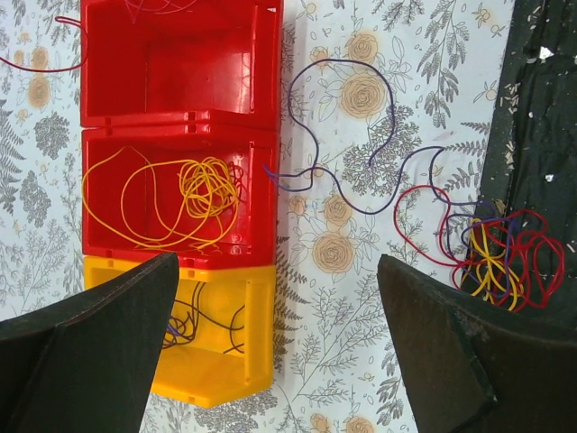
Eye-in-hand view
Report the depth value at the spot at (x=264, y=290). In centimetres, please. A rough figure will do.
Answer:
33 cm
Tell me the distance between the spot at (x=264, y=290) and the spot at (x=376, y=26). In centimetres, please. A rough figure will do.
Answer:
26 cm
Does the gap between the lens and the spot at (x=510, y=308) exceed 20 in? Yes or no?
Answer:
No
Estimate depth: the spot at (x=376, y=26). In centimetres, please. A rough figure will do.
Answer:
31 cm
